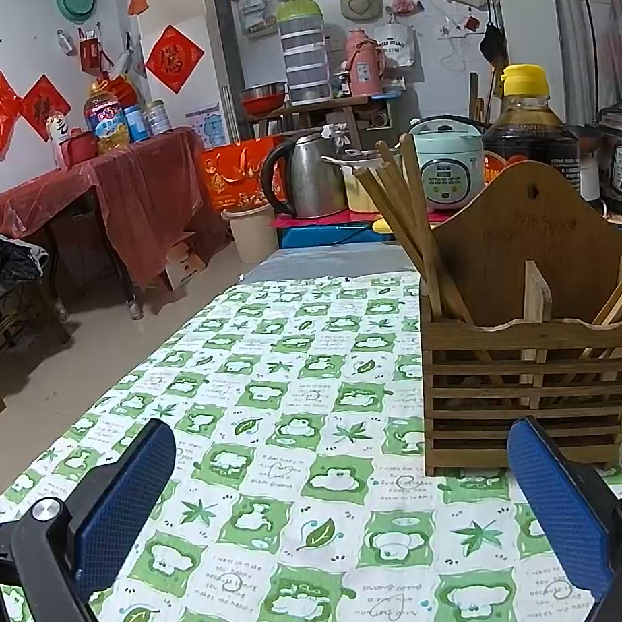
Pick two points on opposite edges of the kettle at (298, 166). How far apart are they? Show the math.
True size ≈ 21.5 cm
Opposite edges: (291, 139), (311, 218)
Size in the image = sqrt((311 - 291)^2 + (218 - 139)^2) = 81 px
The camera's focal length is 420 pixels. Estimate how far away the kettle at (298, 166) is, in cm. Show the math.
Depth = focal length * true size / size in the image = 420 * 21.5 / 81 = 111.5 cm
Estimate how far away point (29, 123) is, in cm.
177.0
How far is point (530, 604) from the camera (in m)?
0.16
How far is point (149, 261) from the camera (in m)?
1.69
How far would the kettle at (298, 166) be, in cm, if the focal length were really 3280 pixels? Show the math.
Depth = focal length * true size / size in the image = 3280 * 21.5 / 81 = 870.6 cm
